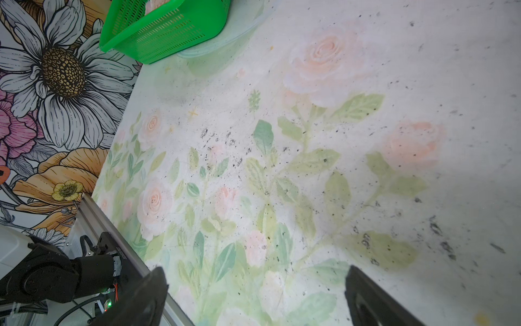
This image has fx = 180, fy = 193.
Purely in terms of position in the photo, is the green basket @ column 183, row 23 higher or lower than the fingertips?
higher
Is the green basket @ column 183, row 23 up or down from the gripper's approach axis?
up
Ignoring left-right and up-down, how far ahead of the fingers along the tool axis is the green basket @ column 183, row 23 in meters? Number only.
0.349
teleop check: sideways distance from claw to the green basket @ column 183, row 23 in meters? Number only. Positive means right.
-0.126
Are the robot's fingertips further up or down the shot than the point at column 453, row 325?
up
